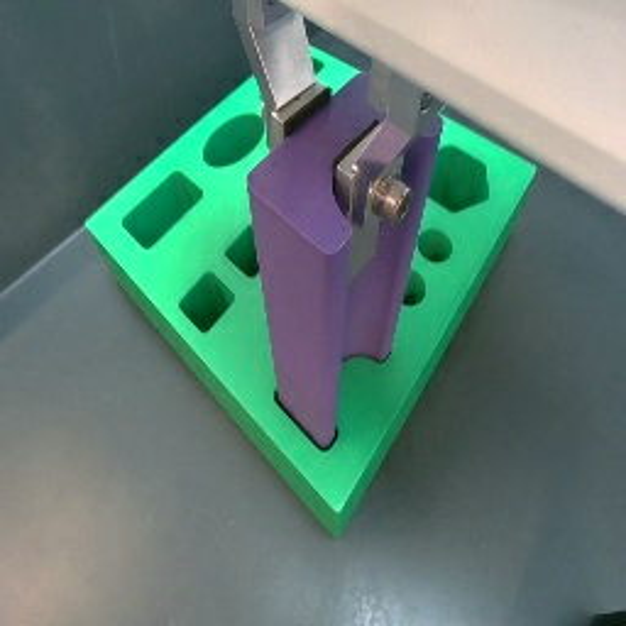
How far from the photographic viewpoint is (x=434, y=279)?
0.229 meters

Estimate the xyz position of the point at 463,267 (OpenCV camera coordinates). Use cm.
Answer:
(9.6, -2.1, 23.2)

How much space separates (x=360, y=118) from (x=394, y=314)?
0.266ft

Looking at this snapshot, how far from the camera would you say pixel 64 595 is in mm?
211

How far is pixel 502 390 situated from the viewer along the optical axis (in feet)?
0.819

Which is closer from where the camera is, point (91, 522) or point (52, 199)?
point (91, 522)

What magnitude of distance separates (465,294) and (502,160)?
9.9 centimetres

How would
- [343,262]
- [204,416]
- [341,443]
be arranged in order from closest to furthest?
[343,262] < [341,443] < [204,416]

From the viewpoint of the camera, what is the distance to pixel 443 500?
0.222m

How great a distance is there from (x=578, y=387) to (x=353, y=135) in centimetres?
21.9

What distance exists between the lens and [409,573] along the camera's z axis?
0.207 m

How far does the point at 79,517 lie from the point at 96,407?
2.14 inches

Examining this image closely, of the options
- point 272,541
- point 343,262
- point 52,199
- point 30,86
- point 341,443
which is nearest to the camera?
point 343,262

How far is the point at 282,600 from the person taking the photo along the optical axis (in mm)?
204

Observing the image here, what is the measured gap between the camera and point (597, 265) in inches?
11.35

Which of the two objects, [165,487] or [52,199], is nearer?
[165,487]

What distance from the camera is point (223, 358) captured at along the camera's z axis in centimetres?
21.4

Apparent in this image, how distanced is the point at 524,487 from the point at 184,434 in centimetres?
21.0

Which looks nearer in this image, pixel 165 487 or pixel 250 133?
pixel 165 487

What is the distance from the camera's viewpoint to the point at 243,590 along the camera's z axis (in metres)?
0.207

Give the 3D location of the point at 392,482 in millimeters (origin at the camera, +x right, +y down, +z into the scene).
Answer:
(52, 77, 228)

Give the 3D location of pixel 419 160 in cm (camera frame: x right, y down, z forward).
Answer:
(3.9, -3.9, 13.0)

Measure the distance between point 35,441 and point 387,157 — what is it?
266 mm
